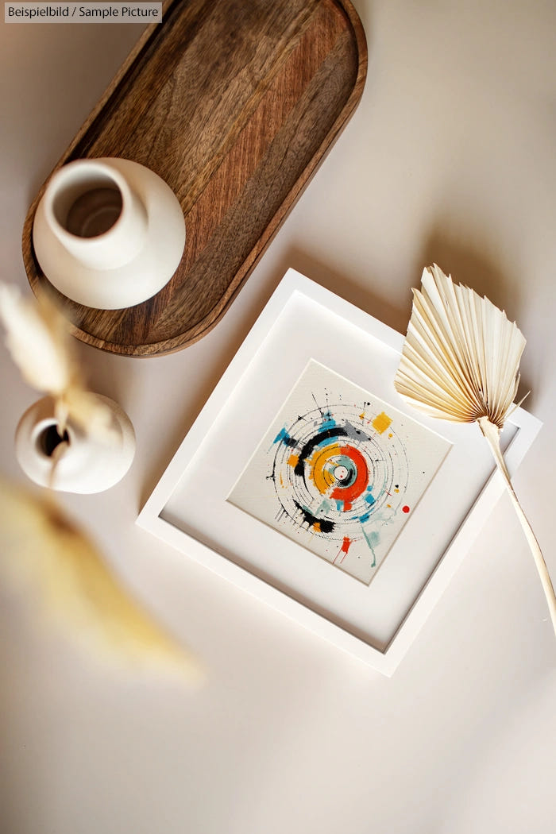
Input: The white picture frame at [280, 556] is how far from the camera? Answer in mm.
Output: 770 mm
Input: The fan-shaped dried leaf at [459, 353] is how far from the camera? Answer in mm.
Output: 759 mm
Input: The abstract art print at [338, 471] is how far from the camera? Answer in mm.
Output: 775 mm
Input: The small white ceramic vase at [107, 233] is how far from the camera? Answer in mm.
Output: 633 mm
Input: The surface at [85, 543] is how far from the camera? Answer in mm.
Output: 797 mm
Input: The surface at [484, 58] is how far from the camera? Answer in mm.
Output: 809 mm
